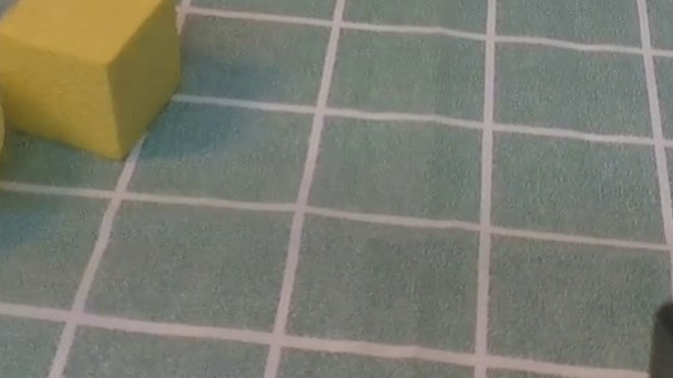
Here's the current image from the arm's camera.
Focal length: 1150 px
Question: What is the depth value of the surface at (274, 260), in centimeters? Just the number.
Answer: 28.9

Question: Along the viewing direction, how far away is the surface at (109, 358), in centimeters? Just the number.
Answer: 26.9

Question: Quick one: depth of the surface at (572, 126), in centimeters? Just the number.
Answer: 32.3

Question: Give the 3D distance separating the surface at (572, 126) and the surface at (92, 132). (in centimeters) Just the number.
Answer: 13.2

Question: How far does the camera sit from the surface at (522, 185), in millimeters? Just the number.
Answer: 307

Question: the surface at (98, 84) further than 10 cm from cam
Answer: yes

